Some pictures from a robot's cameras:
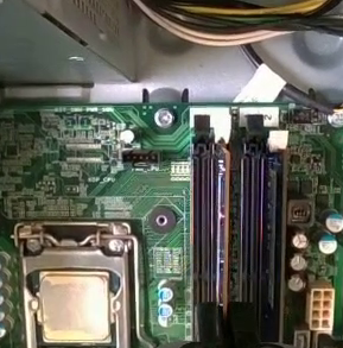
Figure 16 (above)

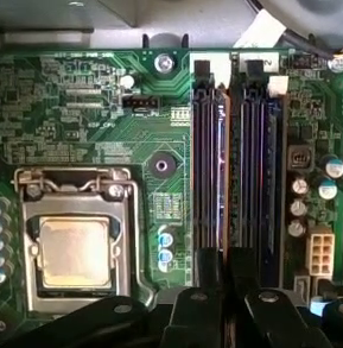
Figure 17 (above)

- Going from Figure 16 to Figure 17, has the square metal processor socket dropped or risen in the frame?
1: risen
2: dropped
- 1
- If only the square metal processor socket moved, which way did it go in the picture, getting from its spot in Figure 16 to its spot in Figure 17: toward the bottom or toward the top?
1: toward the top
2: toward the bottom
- 1
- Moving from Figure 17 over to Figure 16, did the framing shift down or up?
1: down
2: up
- 2
